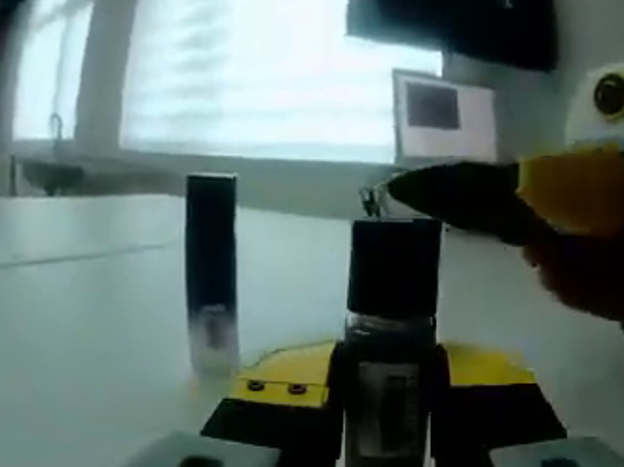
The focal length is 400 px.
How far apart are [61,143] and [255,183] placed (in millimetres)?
1874

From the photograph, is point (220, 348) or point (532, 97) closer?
point (220, 348)

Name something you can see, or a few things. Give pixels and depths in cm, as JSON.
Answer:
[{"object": "tall dark bottle", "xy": [209, 272], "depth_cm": 22.9}, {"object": "laptop", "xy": [440, 120], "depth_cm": 99.7}, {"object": "small cosmetic bottle", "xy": [387, 410], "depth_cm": 10.1}]

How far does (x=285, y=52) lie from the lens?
58.28 inches

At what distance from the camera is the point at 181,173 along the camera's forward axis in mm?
1840

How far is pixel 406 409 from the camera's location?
0.328 ft

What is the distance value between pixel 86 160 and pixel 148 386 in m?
2.543

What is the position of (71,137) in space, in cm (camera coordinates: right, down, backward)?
(-171.2, -58.6, -240.7)

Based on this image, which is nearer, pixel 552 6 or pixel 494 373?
pixel 494 373

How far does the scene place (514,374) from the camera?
0.086 meters

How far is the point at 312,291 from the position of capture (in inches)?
16.95

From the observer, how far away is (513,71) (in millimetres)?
1029

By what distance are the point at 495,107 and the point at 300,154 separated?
734 mm

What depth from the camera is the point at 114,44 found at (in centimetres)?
208.2

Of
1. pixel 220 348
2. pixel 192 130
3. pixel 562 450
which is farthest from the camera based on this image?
pixel 192 130

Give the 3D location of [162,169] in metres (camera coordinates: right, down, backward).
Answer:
(-0.758, -0.294, -1.911)

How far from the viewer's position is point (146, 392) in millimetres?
232

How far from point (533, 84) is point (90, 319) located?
120.8 cm
